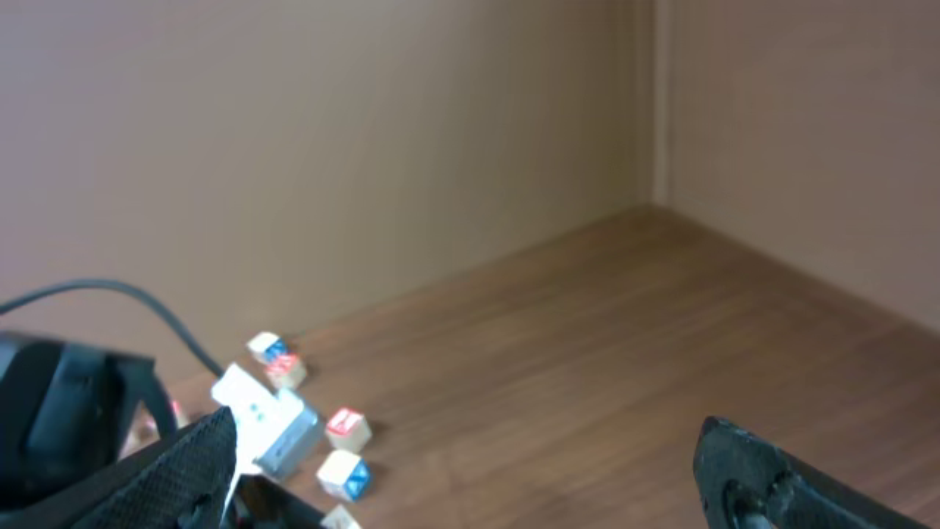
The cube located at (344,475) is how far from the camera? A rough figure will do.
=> approximately 17 inches
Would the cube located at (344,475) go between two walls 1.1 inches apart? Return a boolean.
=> false
